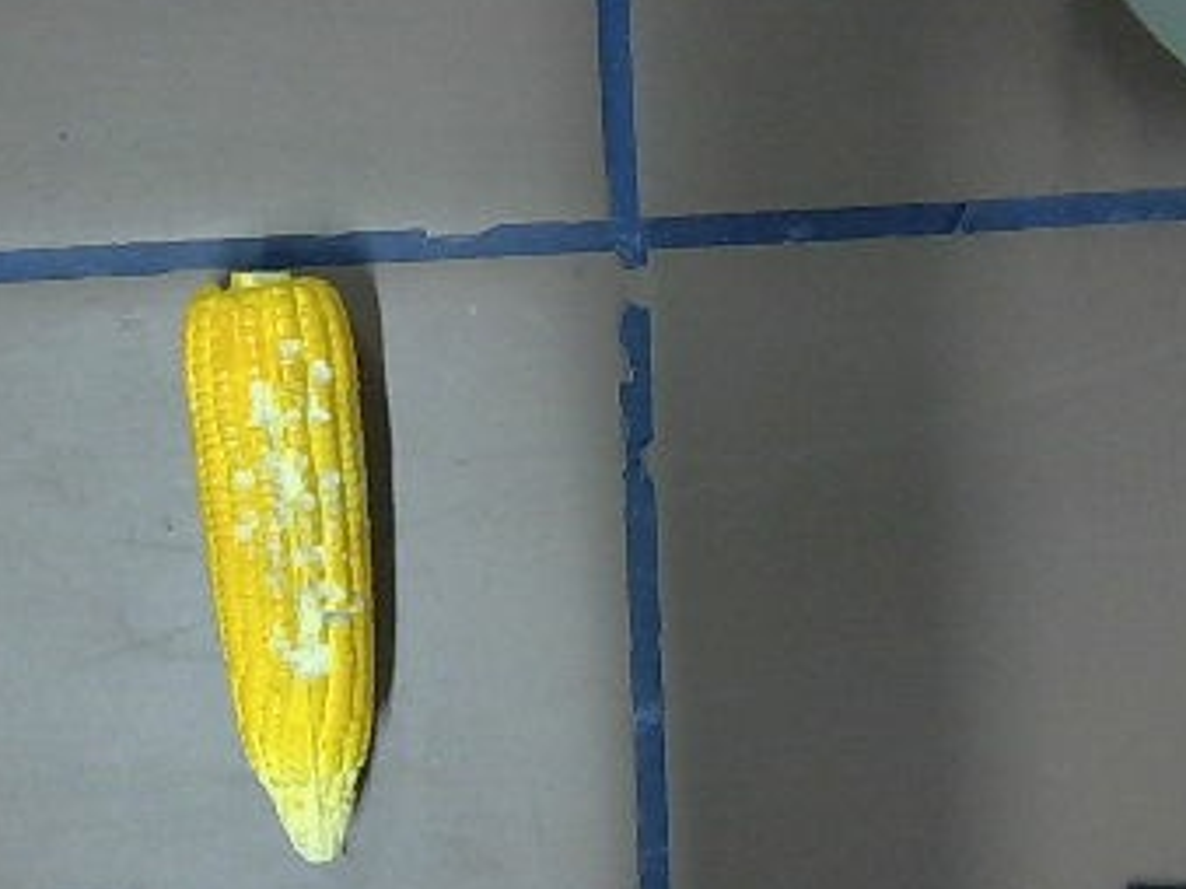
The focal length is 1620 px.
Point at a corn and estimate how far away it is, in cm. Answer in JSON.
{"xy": [271, 362], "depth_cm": 46.0}
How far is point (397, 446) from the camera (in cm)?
51.0
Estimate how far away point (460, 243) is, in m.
0.501
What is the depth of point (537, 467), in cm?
51.0
